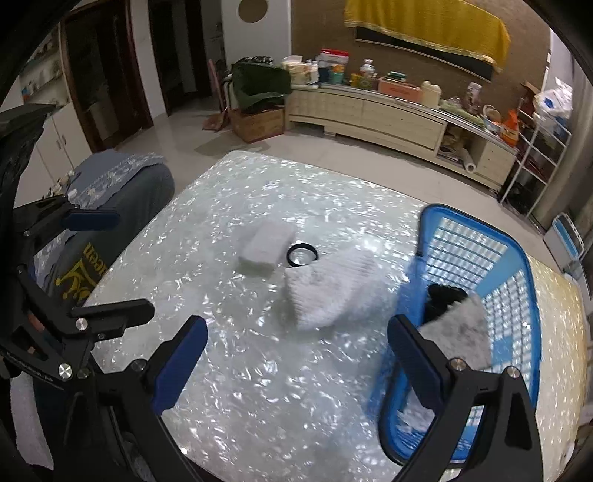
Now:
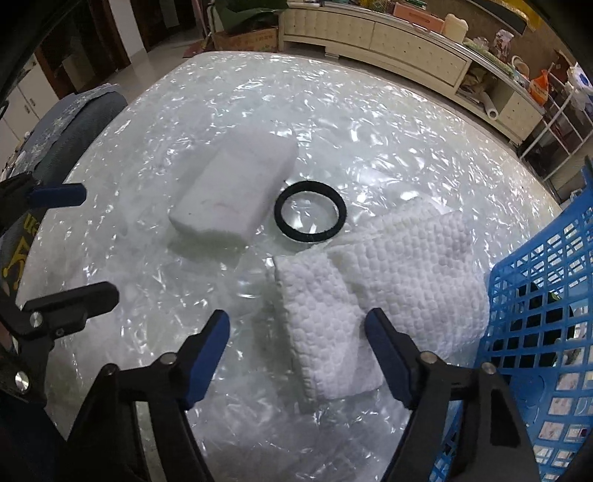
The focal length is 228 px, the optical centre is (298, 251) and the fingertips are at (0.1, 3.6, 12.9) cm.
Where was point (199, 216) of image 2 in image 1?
[253, 256]
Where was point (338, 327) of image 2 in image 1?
[311, 294]
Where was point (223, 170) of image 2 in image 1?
[262, 237]
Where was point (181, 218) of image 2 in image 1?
[245, 257]
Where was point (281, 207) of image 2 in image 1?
[289, 255]
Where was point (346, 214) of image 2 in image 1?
[318, 257]
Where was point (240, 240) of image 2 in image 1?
[272, 266]
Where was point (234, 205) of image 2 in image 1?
[269, 252]
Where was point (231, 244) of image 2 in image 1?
[267, 269]
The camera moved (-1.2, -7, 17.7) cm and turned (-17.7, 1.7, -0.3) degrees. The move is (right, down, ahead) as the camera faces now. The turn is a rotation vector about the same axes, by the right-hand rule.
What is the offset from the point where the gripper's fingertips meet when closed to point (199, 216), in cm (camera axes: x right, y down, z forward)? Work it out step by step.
Same point in image 1: (253, 256)
Lens distortion: too large to triangulate
Depth by eye ≈ 13.1 cm
Right of the camera ≈ -6.1 cm
Down from the camera ≈ -2.2 cm
Offset = (right, down, depth) - fingertips = (-6.1, -2.2, 13.1) - (0.1, 3.6, 12.9) = (-6.2, -5.8, 0.2) cm
Between the fingers? no
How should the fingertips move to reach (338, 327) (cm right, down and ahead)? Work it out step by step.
Same point in image 1: (311, 294)
Lens distortion: small
With the camera's turn undone = (311, 294) rotated by (17.7, -1.7, 0.3) degrees = (304, 223)
Parallax in y = 223 - 327 = -104 px
Pixels from centre = 223 - 251 = -28 px
Depth = (focal length · move down - pixels from centre · move ahead) / parallax = (228 · (-7) - (-28) · 17.7) / (-104) = (-1596 - (-495.6)) / (-104) = -1100.4 / (-104) = 10.6 cm
Right of the camera ≈ 2.0 cm
Down from the camera ≈ 3.7 cm
Offset = (right, down, depth) - fingertips = (2.0, 3.7, 10.6) - (0.1, 3.6, 12.9) = (1.9, 0.1, -2.3) cm
Between the fingers? yes
